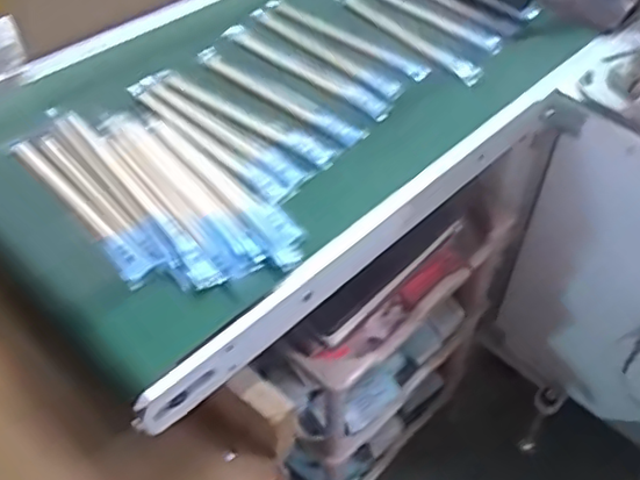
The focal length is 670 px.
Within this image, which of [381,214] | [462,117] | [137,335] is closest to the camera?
[137,335]

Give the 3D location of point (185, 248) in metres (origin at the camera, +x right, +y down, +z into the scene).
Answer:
(-0.107, 0.007, 0.565)

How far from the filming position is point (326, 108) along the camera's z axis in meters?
0.712

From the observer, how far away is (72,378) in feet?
2.104

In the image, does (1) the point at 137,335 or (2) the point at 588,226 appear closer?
(1) the point at 137,335

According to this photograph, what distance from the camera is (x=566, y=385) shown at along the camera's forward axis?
1012 millimetres

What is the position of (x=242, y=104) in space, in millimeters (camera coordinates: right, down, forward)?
(-78, -143, 718)

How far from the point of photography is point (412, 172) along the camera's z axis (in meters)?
0.652

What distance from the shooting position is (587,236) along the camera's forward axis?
85.5cm

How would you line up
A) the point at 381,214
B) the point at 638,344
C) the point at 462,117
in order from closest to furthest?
1. the point at 381,214
2. the point at 462,117
3. the point at 638,344

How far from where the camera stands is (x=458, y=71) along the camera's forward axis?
2.517ft

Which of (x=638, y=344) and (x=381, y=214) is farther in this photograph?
(x=638, y=344)

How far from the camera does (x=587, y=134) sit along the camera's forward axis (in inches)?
29.37

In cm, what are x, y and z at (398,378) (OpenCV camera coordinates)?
(11.0, 18.6, 89.1)

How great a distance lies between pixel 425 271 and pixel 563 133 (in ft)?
0.759

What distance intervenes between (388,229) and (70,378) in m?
0.323

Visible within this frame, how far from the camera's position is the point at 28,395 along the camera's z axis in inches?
25.08

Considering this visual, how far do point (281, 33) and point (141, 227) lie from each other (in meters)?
0.334

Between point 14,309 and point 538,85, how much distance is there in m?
0.614

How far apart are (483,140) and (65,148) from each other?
1.364ft

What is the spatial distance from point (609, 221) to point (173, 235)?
1.787 feet

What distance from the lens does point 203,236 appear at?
0.572 metres

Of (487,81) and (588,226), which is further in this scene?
(588,226)
